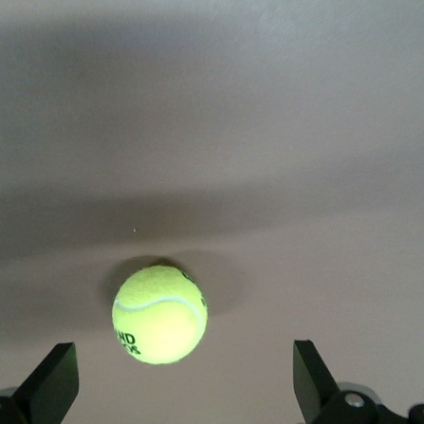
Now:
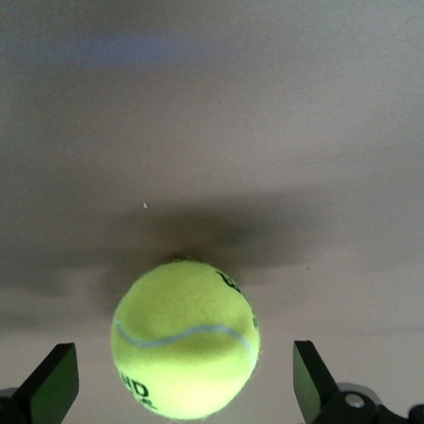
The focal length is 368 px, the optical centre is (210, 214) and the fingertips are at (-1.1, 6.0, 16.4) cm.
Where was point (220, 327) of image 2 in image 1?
[178, 298]
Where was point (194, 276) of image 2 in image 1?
[163, 271]
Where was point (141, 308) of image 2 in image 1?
[131, 289]
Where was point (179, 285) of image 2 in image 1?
[154, 276]
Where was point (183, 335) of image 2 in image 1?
[155, 302]
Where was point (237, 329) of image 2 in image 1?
[189, 301]
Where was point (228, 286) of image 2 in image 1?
[184, 278]
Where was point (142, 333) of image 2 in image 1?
[131, 303]
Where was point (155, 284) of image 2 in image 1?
[139, 276]
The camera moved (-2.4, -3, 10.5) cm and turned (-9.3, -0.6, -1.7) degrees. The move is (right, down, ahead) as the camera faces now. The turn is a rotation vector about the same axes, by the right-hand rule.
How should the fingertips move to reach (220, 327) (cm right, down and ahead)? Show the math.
Same point in image 1: (178, 298)
Lens distortion: small
With the camera's turn undone = (178, 298) rotated by (9.3, 0.6, 1.7) degrees = (181, 236)
Parallax in y = 236 - 327 = -91 px
Pixels from centre = 236 - 214 = 22 px
Depth = (focal length * move down - pixels from centre * move ahead) / parallax = (368 * (-3) - 22 * 10.5) / (-91) = (-1104 - 231) / (-91) = -1335 / (-91) = 14.7 cm
Right of the camera = (x - centre x) * depth / focal length = (220 - 210) * 14.7 / 368 = 0.4 cm
Down from the camera = (y - centre y) * depth / focal length = (327 - 214) * 14.7 / 368 = 4.5 cm
Offset = (right, down, depth) - fingertips = (0.4, 4.5, 14.7) - (-1.1, 6.0, 16.4) = (1.5, -1.5, -1.7) cm
Between the fingers? maybe
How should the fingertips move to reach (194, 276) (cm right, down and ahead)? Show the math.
Same point in image 1: (163, 271)
Lens distortion: small
With the camera's turn undone = (163, 271) rotated by (9.3, 0.6, 1.7) degrees = (167, 209)
Parallax in y = 209 - 276 = -67 px
Pixels from centre = 209 - 214 = -5 px
Depth = (focal length * move down - pixels from centre * move ahead) / parallax = (368 * (-3) - (-5) * 10.5) / (-67) = (-1104 - (-52.5)) / (-67) = -1051.5 / (-67) = 15.7 cm
Right of the camera = (x - centre x) * depth / focal length = (194 - 210) * 15.7 / 368 = -0.7 cm
Down from the camera = (y - centre y) * depth / focal length = (276 - 214) * 15.7 / 368 = 2.6 cm
Offset = (right, down, depth) - fingertips = (-0.7, 2.6, 15.7) - (-1.1, 6.0, 16.4) = (0.4, -3.4, -0.7) cm
Between the fingers? no
